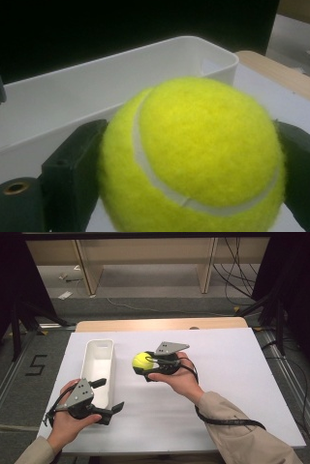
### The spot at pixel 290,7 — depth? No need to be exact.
63 inches

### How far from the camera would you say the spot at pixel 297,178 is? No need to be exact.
3 inches

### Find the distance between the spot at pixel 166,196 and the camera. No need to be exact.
3 inches

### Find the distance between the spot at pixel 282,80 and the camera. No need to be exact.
17 inches

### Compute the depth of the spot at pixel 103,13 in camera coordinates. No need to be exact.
38 inches

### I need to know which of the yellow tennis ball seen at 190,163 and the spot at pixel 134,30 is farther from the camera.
the spot at pixel 134,30

